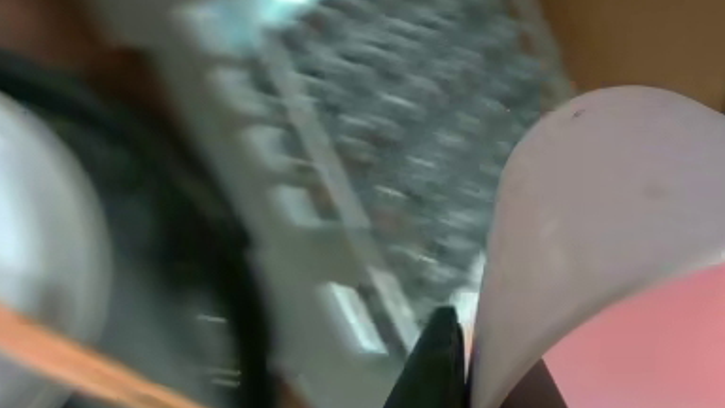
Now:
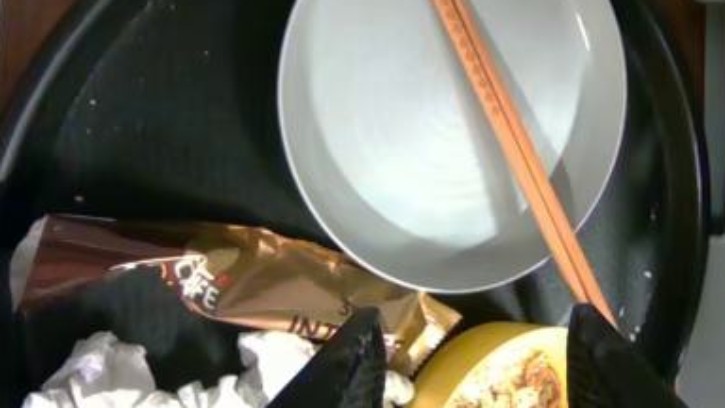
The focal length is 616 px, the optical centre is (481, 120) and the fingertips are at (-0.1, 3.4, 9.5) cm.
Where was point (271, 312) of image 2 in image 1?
out of view
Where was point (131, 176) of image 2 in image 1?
out of view
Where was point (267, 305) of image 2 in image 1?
out of view
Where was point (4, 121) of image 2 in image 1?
out of view
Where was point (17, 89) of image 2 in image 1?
out of view
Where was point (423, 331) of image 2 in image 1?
out of view
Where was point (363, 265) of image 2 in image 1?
out of view
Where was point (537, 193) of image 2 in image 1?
[22, 347]
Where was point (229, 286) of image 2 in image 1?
out of view
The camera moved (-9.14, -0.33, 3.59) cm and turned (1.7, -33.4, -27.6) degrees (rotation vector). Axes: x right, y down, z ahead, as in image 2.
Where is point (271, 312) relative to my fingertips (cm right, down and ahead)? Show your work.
Match in image 1: out of view, so can't triangulate
Depth ≈ 23.5 cm
Right of the camera = (x − centre x) × depth / focal length = (271 − 481) × 23.5 / 616 = -8.0 cm
Down from the camera = (y − centre y) × depth / focal length = (312 − 120) × 23.5 / 616 = 7.3 cm
Offset = (right, down, depth) − fingertips = (-8.0, 7.3, 23.5) − (-0.1, 3.4, 9.5) = (-7.9, 3.9, 14.0) cm
Would closing now pinch that exact spot? no
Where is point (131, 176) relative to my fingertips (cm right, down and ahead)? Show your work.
Match in image 1: out of view, so can't triangulate
Depth ≈ 23.0 cm
Right of the camera = (x − centre x) × depth / focal length = (131 − 481) × 23.0 / 616 = -13.1 cm
Down from the camera = (y − centre y) × depth / focal length = (176 − 120) × 23.0 / 616 = 2.1 cm
Offset = (right, down, depth) − fingertips = (-13.1, 2.1, 23.0) − (-0.1, 3.4, 9.5) = (-13.0, -1.3, 13.5) cm
Would closing now pinch that exact spot? no
